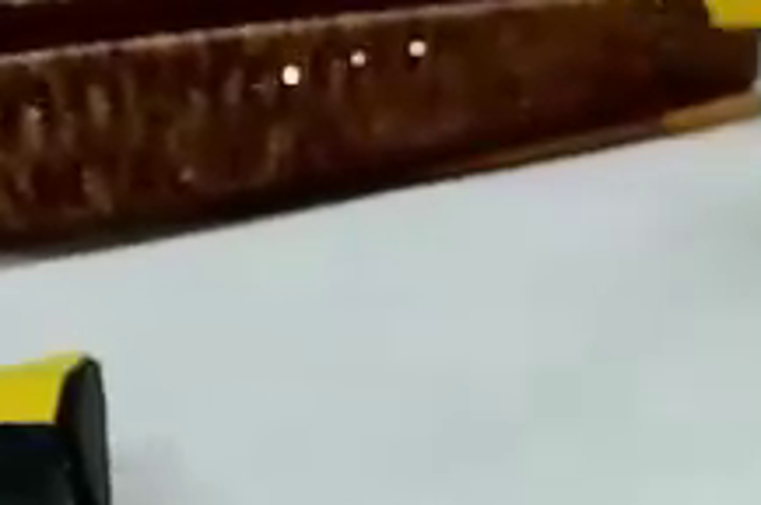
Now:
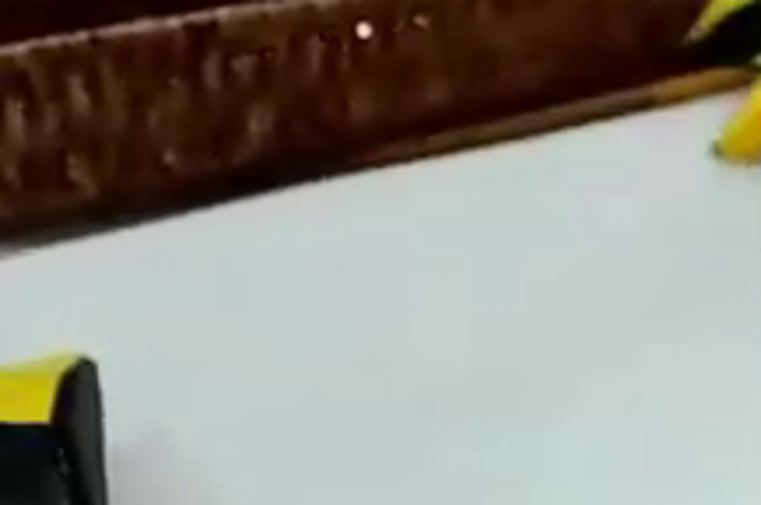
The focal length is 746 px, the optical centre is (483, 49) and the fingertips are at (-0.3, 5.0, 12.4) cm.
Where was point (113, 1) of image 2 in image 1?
[133, 14]
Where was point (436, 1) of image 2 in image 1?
[461, 27]
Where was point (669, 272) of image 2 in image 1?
[683, 301]
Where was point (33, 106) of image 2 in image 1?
[50, 116]
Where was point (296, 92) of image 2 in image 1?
[316, 114]
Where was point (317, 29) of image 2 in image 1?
[339, 50]
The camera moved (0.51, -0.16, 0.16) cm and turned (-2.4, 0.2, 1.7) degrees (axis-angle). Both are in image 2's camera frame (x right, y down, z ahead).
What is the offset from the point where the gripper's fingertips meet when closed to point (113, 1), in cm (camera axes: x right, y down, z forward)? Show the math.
Match in image 1: (133, 14)
Lens distortion: too large to triangulate
Estimated depth ≈ 24.9 cm
Right of the camera ≈ -13.6 cm
Down from the camera ≈ -1.8 cm
Offset = (right, down, depth) - fingertips = (-13.6, -1.8, 24.9) - (-0.3, 5.0, 12.4) = (-13.3, -6.8, 12.5) cm
If I closed now, would that point be between the fingertips? no
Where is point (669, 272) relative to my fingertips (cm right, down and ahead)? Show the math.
Match in image 1: (683, 301)
Lens distortion: too large to triangulate
Estimated depth ≈ 17.8 cm
Right of the camera ≈ 4.7 cm
Down from the camera ≈ 5.6 cm
Offset = (right, down, depth) - fingertips = (4.7, 5.6, 17.8) - (-0.3, 5.0, 12.4) = (5.0, 0.6, 5.4) cm
If I closed now, would that point be between the fingertips? no
